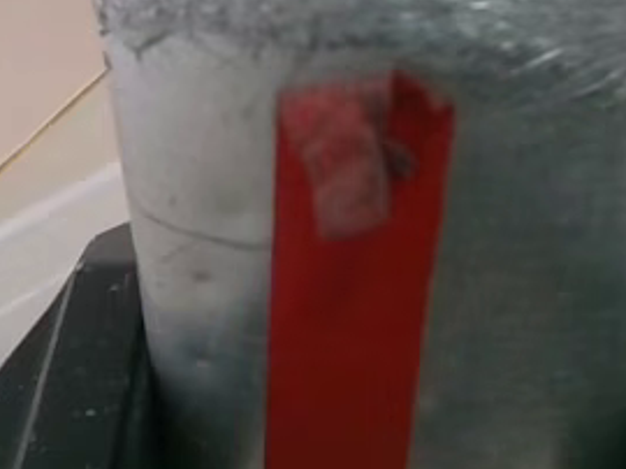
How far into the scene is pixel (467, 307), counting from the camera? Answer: About 5.8 cm.
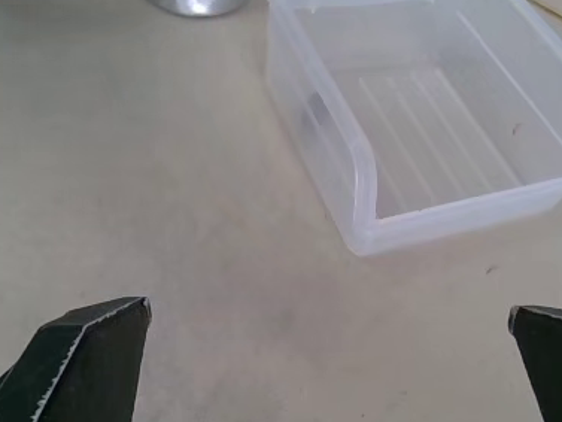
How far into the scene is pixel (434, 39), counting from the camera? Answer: About 28.0 cm.
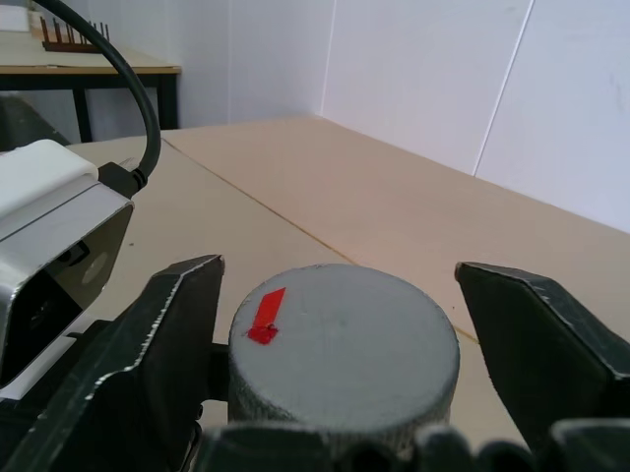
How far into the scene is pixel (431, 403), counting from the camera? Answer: About 7.1 cm.
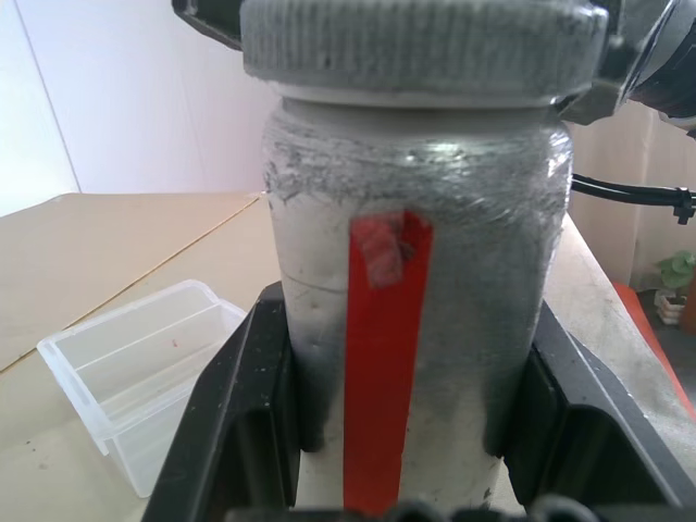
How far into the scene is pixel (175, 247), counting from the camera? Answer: About 48.2 cm.
